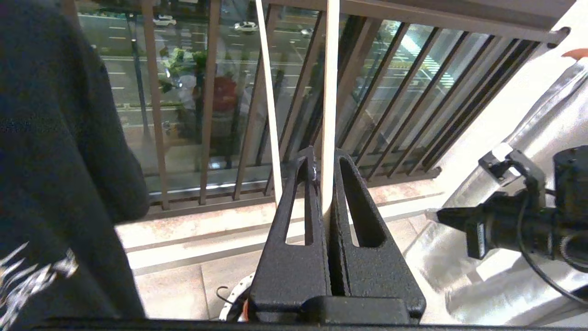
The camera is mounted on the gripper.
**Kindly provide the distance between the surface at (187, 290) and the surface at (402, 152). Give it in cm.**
117.4 cm

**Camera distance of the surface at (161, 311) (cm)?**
118.1 cm

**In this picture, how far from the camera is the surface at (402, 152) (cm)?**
148.5 cm

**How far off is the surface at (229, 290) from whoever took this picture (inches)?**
51.0 in

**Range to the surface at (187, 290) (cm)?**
125.9 cm

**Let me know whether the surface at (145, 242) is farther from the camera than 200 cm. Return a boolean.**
false

